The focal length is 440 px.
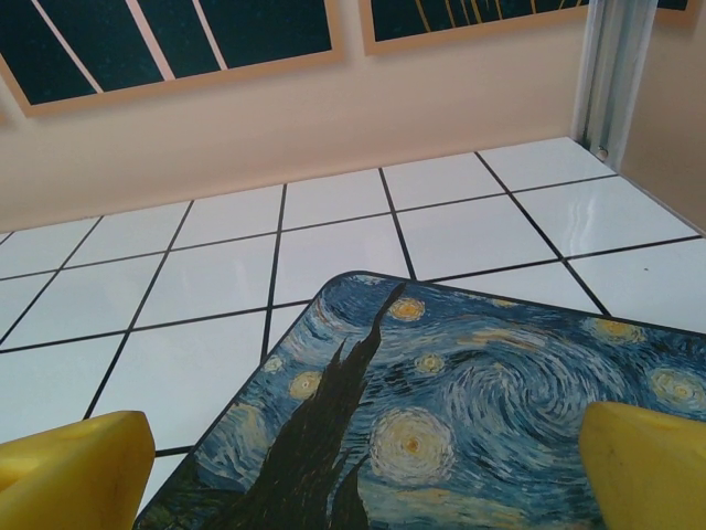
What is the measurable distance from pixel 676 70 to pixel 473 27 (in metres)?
0.18

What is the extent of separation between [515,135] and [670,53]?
14.6cm

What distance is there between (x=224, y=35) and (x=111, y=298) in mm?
265

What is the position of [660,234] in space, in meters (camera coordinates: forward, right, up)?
(0.296, 0.211, 0.024)

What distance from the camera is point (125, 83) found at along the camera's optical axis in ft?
1.40

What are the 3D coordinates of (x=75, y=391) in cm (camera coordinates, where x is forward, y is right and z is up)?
(26.0, -16.7, -7.3)

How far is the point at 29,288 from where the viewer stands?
364mm

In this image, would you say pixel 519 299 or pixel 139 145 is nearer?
pixel 519 299

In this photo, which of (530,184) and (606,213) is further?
(530,184)

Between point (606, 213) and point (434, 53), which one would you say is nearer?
point (606, 213)

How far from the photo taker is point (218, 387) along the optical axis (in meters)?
0.25

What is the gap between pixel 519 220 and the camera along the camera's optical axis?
0.34 m

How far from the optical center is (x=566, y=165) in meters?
0.40

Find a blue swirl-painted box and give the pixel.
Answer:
[496,387]

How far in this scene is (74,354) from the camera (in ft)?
0.94

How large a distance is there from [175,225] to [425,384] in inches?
12.01

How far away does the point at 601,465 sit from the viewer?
8.5 centimetres

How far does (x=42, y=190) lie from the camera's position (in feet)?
1.56
